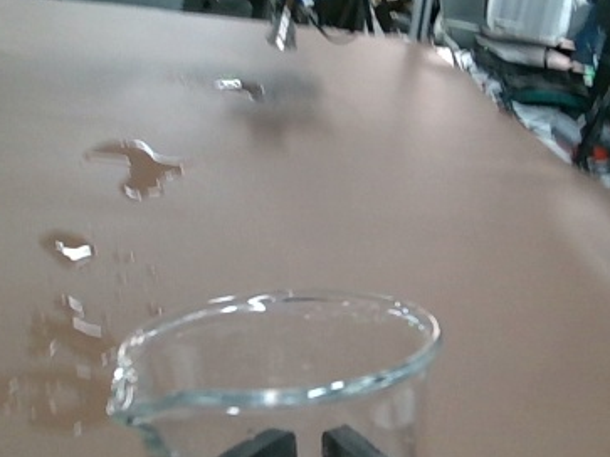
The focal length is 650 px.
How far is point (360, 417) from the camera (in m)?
0.105
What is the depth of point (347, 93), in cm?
106.9
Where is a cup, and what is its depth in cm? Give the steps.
Pixel: (274, 404)
Opposite edges: (145, 444), (417, 444)
Size in the image = 417 - 145 = 272 px
Physical size ~ 4.4 cm
Distance from the camera = focal length * physical size / size in the image = 650 * 4.4 / 272 = 10.5 cm
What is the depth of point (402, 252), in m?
0.564
